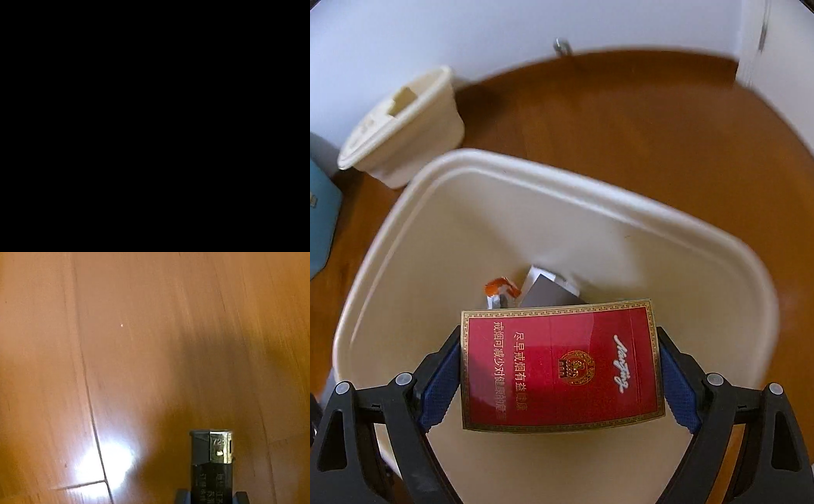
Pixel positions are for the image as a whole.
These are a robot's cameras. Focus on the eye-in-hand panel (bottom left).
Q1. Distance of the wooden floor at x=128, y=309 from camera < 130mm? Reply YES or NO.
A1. NO

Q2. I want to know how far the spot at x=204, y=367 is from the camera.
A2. 186mm

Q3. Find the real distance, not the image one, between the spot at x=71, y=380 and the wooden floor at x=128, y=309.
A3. 65mm

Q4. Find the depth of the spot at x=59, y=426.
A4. 183mm

